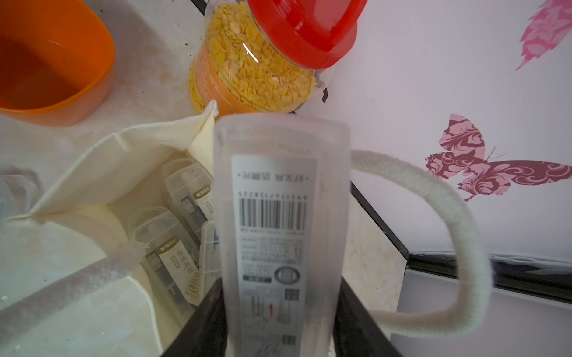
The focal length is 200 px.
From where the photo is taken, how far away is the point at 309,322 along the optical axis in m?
0.079

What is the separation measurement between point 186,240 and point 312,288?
18.3cm

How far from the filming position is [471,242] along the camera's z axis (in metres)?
0.085

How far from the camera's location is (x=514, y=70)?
243 mm

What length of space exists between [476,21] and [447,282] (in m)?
0.534

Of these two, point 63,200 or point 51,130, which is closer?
point 63,200

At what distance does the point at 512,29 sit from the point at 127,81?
43.7 cm

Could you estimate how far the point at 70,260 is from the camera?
19.9 centimetres

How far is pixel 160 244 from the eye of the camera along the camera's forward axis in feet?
0.663

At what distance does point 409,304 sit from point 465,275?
0.584m

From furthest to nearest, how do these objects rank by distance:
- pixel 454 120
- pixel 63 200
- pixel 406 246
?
1. pixel 406 246
2. pixel 454 120
3. pixel 63 200

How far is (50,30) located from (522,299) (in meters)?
0.824

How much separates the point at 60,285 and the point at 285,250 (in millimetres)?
98

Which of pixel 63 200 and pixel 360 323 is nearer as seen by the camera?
pixel 360 323

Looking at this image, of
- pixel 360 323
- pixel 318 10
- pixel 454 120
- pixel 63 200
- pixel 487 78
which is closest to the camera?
pixel 360 323

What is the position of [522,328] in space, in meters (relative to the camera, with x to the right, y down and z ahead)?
(0.440, 0.260, 0.402)

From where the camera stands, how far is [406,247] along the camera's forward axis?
0.595 meters

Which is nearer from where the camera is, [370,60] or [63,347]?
[63,347]

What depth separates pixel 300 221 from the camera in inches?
2.48

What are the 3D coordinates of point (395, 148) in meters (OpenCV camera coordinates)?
(0.207, -0.053, 0.393)

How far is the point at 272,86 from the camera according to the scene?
0.205 metres

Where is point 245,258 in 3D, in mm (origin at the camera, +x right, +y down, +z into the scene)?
(-14, 24, 68)

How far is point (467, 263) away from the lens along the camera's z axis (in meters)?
0.087
